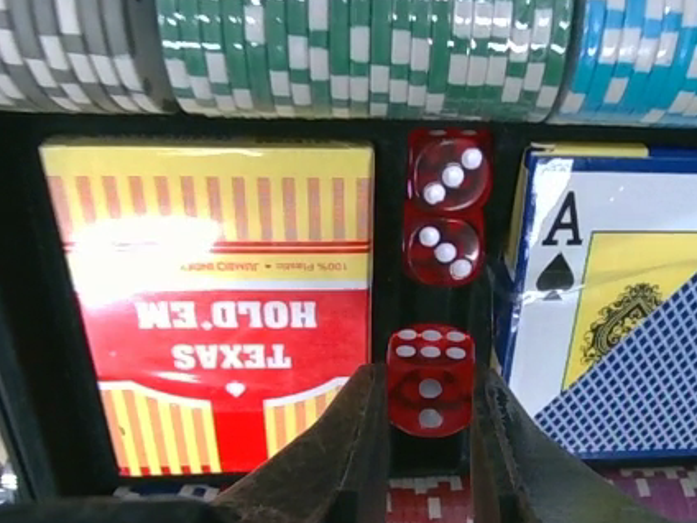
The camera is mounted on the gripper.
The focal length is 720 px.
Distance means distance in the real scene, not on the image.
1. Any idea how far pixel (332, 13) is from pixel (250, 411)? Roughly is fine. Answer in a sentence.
distance from pixel (332, 13) to pixel (250, 411) is roughly 4 in
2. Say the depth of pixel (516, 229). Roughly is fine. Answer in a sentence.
Pixel (516, 229) has a depth from the camera of 6 in.
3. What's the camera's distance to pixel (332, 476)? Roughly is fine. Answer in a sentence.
The estimated depth of pixel (332, 476) from the camera is 3 in.
